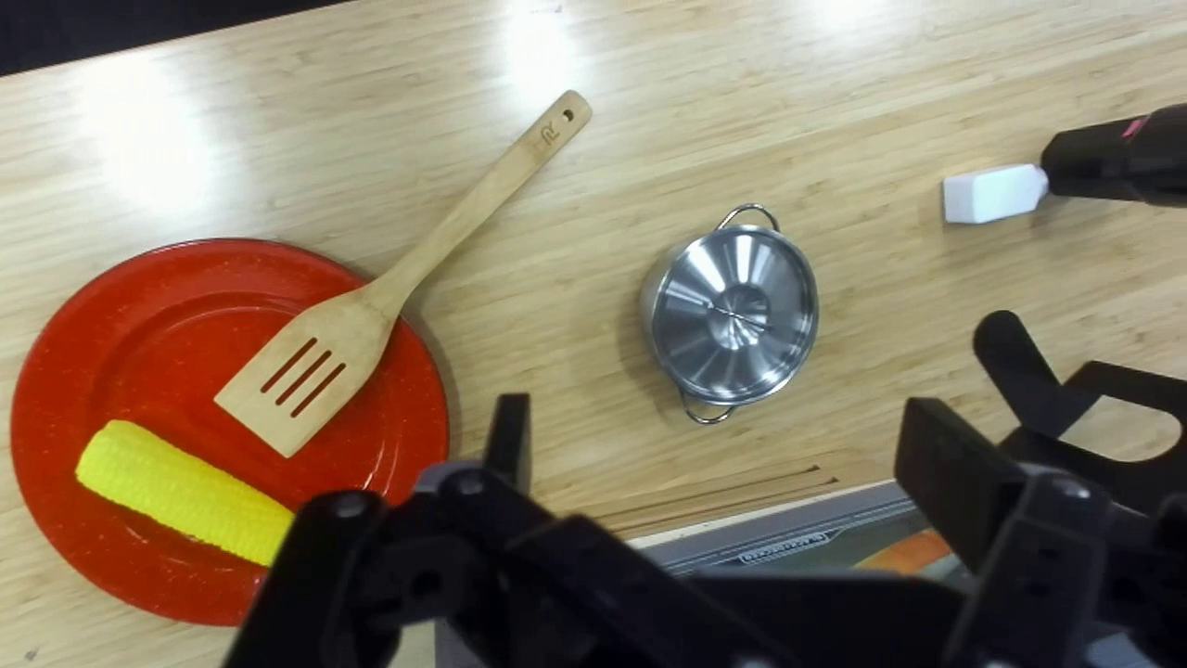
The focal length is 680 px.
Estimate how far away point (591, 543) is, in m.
0.094
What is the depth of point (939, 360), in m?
0.566
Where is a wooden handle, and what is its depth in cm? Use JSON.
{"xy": [550, 133], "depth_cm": 44.6}
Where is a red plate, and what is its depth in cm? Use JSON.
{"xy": [159, 330], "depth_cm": 42.1}
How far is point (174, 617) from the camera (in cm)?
44.0
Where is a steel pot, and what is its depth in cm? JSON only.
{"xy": [727, 298], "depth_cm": 44.7}
